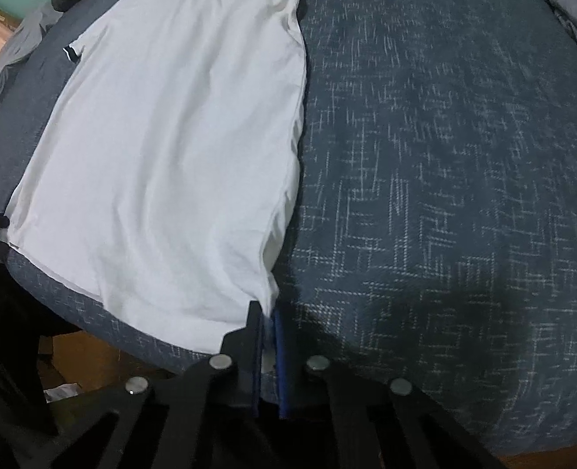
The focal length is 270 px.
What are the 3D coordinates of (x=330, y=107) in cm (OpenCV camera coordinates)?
(2.9, -8.6, 16.9)

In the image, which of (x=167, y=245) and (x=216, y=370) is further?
(x=167, y=245)

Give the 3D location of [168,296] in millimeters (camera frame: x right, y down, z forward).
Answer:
(-74, 38, 153)

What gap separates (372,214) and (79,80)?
1.562 ft

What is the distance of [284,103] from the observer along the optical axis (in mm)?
172

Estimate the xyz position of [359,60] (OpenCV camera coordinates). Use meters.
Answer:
(0.059, -0.139, 0.179)

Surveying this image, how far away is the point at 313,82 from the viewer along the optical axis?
180 millimetres

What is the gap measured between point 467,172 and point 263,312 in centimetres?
14.1

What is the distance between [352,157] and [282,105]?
0.062 meters

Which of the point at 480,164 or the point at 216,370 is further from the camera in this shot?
the point at 480,164

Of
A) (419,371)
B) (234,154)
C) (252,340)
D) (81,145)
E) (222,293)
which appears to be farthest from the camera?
(81,145)

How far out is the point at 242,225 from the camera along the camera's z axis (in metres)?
0.152

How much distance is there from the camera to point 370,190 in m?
0.146

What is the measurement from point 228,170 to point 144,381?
0.135 metres

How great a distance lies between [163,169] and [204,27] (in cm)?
19.3

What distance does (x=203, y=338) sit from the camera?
14.0 centimetres

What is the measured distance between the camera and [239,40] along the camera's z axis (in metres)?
0.205

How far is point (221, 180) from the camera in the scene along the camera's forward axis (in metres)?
0.168

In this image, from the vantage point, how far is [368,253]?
137mm

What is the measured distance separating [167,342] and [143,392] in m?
0.098

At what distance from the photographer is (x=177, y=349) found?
153mm

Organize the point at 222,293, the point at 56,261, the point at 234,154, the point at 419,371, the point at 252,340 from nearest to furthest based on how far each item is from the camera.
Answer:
the point at 252,340
the point at 419,371
the point at 222,293
the point at 234,154
the point at 56,261

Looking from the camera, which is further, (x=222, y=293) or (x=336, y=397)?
(x=222, y=293)
